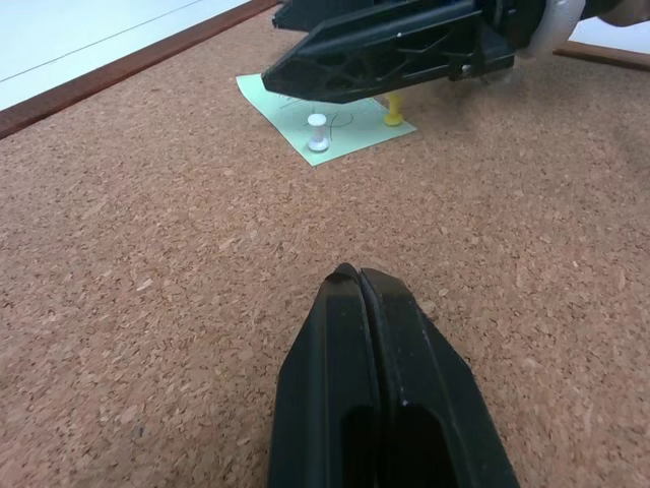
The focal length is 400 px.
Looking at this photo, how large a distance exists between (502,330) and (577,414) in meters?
0.02

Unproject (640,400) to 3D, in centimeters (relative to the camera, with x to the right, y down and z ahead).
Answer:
(7.0, 3.4, 8.7)

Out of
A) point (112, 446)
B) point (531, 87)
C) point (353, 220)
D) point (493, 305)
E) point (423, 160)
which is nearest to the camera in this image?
point (112, 446)

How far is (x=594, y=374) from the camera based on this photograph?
0.09 meters

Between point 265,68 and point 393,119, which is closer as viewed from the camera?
point 393,119

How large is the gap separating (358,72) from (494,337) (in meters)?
0.10

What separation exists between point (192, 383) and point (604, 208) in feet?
0.44

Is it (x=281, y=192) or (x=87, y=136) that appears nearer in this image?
(x=281, y=192)

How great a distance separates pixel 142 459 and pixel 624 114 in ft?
0.70

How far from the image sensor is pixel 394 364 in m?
0.06

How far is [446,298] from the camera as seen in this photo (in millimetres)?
106

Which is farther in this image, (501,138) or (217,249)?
(501,138)

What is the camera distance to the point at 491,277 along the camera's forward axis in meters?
0.11

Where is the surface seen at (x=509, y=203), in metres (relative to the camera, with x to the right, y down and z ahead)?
(0.061, -0.014, 0.131)

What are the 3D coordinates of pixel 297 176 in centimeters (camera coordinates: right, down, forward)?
(-1.0, -2.5, 14.1)

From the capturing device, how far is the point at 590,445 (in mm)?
81

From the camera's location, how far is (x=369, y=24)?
129 mm

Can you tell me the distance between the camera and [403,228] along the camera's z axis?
12.4cm

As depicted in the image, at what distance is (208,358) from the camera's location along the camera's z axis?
0.09 m

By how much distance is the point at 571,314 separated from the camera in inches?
4.02

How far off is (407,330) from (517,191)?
89 mm

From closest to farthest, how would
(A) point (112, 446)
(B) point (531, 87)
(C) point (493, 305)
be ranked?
(A) point (112, 446)
(C) point (493, 305)
(B) point (531, 87)

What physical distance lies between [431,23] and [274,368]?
11.3cm
